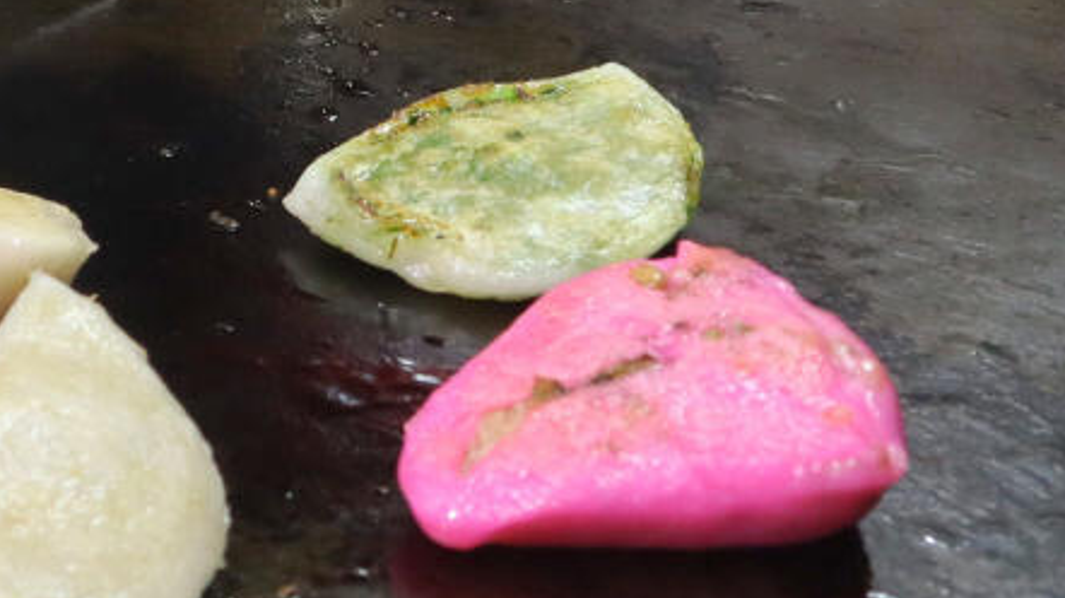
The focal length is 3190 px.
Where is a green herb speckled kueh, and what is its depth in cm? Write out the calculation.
Position in the image: (507, 184)
Endpoints: (290, 213), (699, 155)
Apparent size = sqrt((699 - 290)**2 + (213 - 155)**2) = 413 px
Actual size ~ 8.9 cm
Depth = focal length * actual size / apparent size = 3190 * 8.9 / 413 = 68.7 cm
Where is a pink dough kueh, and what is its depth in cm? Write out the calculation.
Position in the image: (656, 418)
Endpoints: (401, 447), (897, 394)
Apparent size = sqrt((897 - 401)**2 + (447 - 394)**2) = 499 px
Actual size ~ 9.4 cm
Depth = focal length * actual size / apparent size = 3190 * 9.4 / 499 = 60.1 cm
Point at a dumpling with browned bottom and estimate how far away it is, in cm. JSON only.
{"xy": [37, 502], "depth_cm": 58.0}
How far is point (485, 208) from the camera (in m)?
0.677
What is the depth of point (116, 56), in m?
0.738
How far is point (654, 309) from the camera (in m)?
0.624
